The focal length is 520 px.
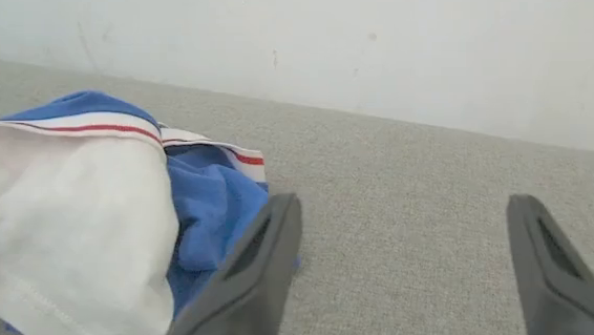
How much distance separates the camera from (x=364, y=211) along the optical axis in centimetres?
36.2

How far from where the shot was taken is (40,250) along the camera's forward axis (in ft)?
0.830

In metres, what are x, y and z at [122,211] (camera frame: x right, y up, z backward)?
(-0.077, -0.020, -0.256)

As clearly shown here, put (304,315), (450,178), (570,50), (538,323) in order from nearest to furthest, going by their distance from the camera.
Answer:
(538,323), (304,315), (450,178), (570,50)

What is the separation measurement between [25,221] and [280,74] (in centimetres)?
48.1

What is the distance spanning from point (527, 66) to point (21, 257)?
55.1 centimetres

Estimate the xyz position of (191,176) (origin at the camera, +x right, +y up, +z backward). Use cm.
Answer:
(-5.5, -0.5, -29.5)

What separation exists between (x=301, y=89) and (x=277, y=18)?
0.323ft

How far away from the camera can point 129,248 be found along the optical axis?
0.247 meters

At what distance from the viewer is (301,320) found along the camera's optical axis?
0.926 feet

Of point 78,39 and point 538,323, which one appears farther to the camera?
point 78,39

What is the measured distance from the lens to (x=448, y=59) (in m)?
0.622

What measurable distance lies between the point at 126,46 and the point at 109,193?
1.767 ft

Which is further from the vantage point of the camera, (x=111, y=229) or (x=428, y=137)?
(x=428, y=137)

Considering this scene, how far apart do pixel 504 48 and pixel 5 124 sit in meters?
0.515

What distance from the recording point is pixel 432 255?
1.062ft

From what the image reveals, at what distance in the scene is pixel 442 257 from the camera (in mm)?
322

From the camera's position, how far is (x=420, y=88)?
25.79 inches

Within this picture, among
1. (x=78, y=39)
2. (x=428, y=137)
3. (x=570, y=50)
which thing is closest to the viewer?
(x=428, y=137)

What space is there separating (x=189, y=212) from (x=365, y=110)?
1.471 feet

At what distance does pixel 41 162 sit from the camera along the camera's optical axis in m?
0.276

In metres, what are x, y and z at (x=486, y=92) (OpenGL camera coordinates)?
(0.240, 0.095, -0.631)
